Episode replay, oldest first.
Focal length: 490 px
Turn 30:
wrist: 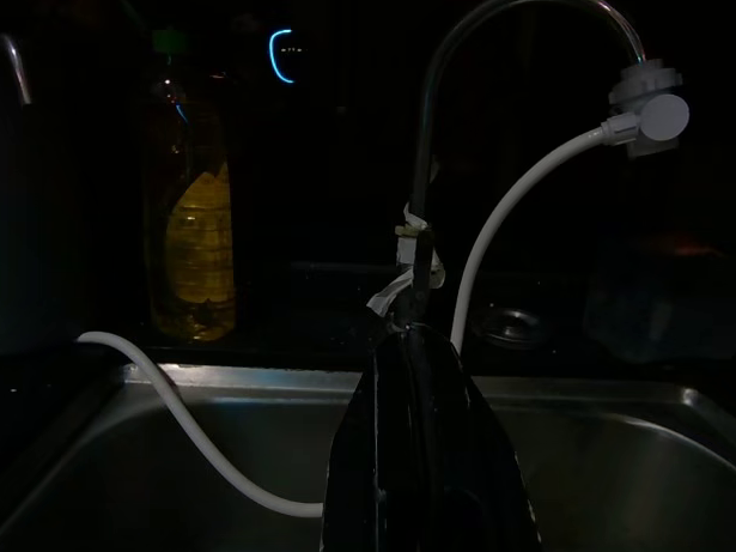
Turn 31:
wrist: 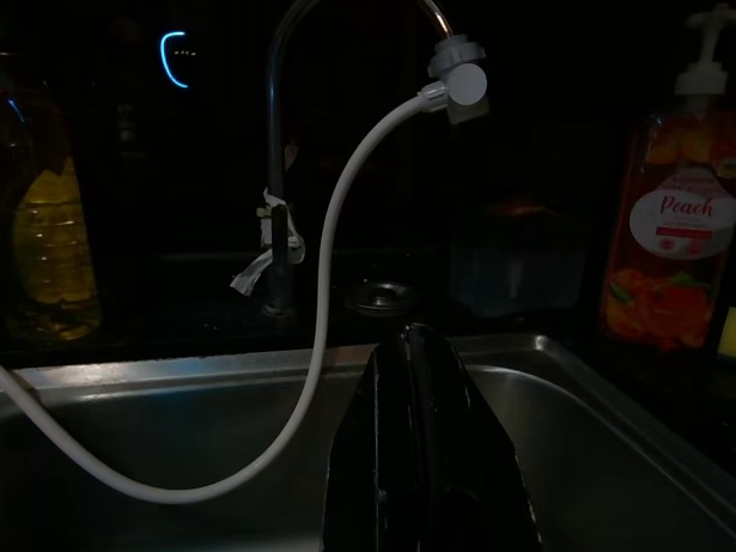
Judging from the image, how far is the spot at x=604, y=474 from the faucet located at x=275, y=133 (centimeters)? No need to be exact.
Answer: 40
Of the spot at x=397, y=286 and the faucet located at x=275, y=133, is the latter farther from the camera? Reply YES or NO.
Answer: NO
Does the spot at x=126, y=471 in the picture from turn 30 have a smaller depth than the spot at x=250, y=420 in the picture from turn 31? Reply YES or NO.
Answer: YES
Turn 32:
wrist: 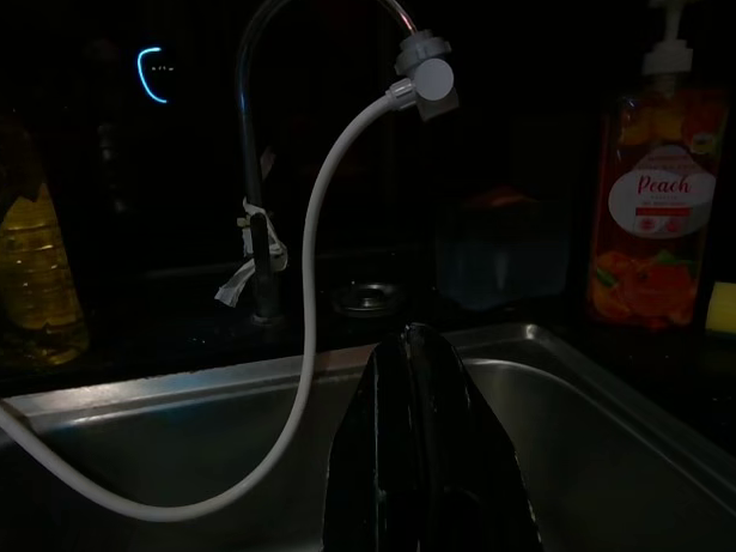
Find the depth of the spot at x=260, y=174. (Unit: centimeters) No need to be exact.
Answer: 46
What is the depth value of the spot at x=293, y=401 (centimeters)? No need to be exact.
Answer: 45
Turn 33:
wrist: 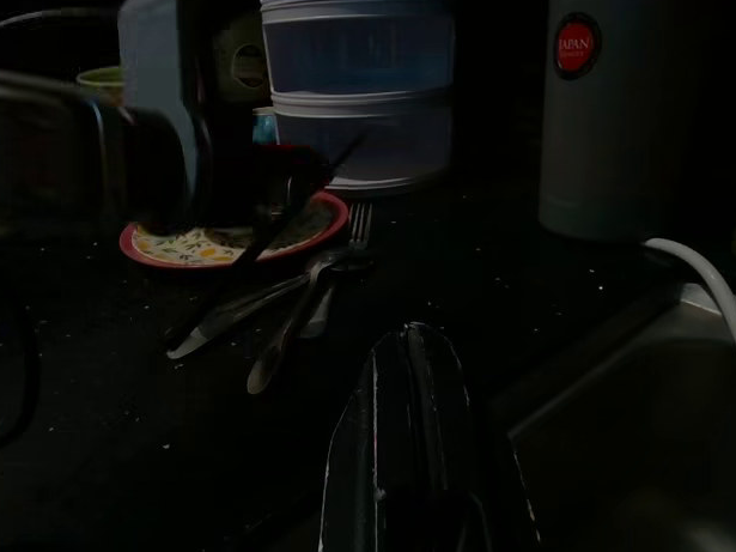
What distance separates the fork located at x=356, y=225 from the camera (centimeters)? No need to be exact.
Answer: 49
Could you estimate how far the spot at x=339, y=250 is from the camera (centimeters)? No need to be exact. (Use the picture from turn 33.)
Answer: 44
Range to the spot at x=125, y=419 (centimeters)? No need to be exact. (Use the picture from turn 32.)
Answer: 41
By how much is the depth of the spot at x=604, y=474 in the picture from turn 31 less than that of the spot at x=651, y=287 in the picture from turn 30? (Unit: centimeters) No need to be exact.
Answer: 6
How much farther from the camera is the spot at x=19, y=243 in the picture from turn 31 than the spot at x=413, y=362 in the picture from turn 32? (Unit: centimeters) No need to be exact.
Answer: 33
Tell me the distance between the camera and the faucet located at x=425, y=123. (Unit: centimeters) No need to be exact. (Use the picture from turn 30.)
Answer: 41
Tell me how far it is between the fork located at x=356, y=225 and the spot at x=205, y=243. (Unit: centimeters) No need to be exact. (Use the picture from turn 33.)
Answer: 15
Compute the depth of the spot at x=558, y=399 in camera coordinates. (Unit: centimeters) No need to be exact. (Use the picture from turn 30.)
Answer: 44
